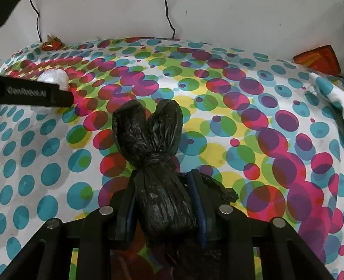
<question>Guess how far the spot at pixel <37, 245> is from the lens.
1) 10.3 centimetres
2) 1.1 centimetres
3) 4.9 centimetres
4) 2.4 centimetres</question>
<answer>3</answer>
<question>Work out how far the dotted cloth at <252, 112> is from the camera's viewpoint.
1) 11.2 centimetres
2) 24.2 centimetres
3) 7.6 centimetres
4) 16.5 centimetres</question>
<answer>4</answer>
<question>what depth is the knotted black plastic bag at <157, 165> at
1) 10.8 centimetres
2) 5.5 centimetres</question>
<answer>1</answer>
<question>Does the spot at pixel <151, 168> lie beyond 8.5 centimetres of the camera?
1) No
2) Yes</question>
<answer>2</answer>
